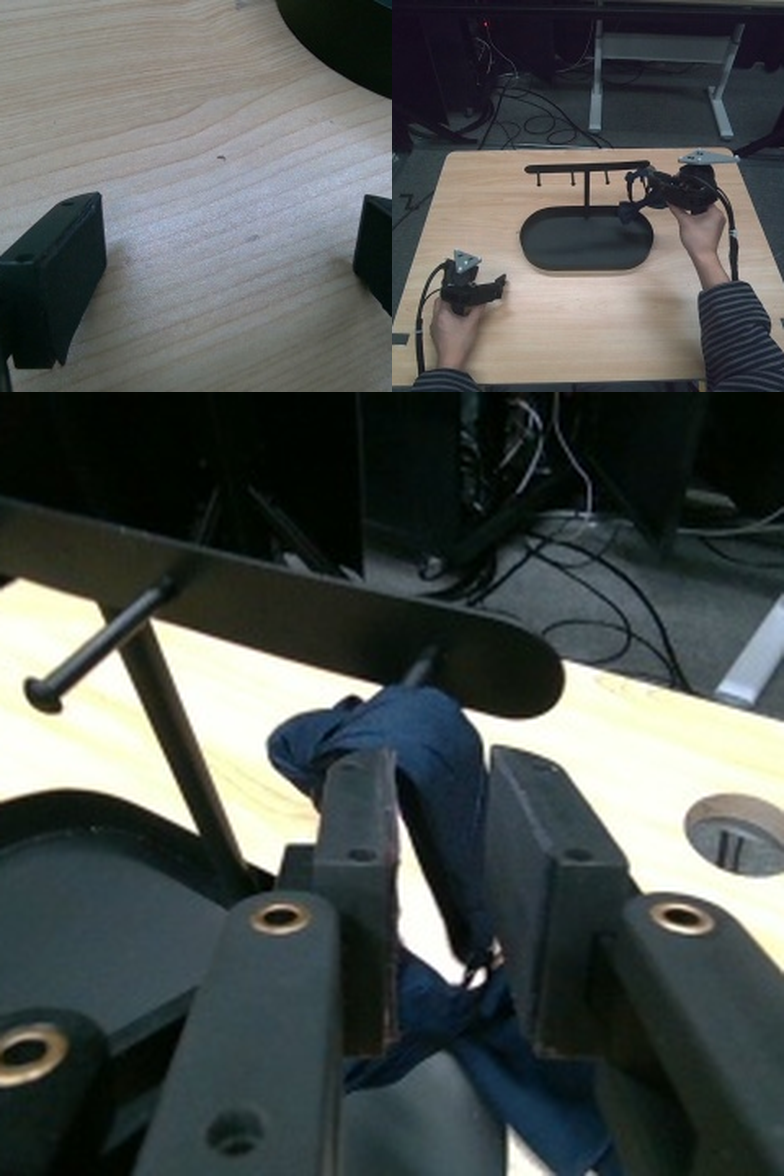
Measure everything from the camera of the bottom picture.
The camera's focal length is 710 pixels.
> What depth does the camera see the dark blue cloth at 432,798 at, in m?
0.104 metres
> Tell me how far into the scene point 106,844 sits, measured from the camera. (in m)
0.348 metres
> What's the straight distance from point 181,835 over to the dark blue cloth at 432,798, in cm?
23.6 centimetres
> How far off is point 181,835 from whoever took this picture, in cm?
31.6 centimetres
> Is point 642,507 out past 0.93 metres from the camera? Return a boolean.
true
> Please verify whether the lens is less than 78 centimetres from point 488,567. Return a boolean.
false
